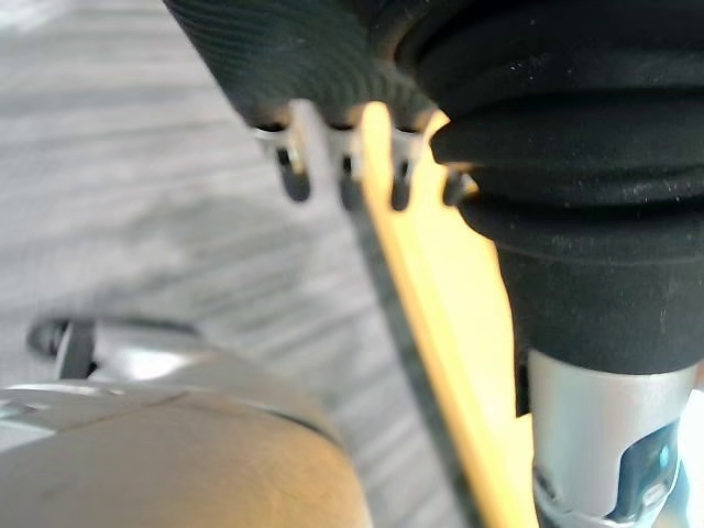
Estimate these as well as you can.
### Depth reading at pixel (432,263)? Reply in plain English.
Pixel (432,263) sits 0.441m from the camera.

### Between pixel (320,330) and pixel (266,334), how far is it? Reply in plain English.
In the real scene, pixel (266,334) and pixel (320,330) are separated by 0.092m, point to point.

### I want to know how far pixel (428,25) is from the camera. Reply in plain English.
The estimated depth of pixel (428,25) from the camera is 0.063m.

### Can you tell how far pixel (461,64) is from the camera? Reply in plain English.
The distance from the camera to pixel (461,64) is 0.062m.

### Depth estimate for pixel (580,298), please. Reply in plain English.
From where the picture was taken, pixel (580,298) is about 0.064m away.

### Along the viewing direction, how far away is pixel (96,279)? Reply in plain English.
Relative to the camera, pixel (96,279) sits at a depth of 0.446m.

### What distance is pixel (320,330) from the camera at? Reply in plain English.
From where the picture was taken, pixel (320,330) is about 0.580m away.

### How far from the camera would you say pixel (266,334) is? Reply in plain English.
Pixel (266,334) appears at a camera distance of 0.536m.

